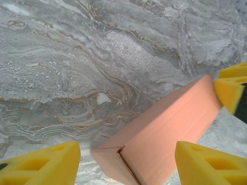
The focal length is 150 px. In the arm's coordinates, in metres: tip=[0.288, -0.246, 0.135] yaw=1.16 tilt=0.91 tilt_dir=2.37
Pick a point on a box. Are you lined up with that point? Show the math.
Box: pixel (173, 119)
Spot straight below the gripper: (107, 150)
Offset right in the image ≈ 0.057 m
Offset up in the image ≈ 0.028 m
Image right, in the arm's axes = (cos(yaw), sin(yaw)) = (cos(1.16), sin(1.16)) = (0.399, 0.917)
Image up, in the arm's axes = (-sin(yaw), cos(yaw)) = (-0.917, 0.399)
Move = offset right × image right + offset up × image up = 0.057 × (0.399, 0.917) + 0.028 × (-0.917, 0.399) = (-0.003, 0.063) m
Goal = tip + move = (0.288, -0.246) + (-0.003, 0.063) = (0.285, -0.183) m
Distance to move = √((-0.003)² + 0.063²) = 0.063 m
Lined up (within 0.02 m)? 0.063 ≥ 0.02, so no
